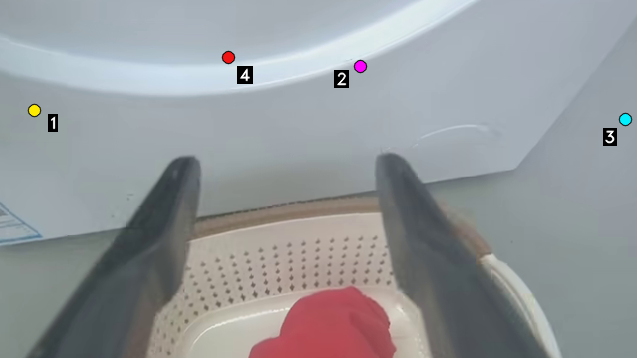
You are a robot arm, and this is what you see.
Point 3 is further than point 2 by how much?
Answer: 296 mm
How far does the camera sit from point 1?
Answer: 304 mm
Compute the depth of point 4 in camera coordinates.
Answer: 319 mm
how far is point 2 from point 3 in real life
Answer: 487 mm
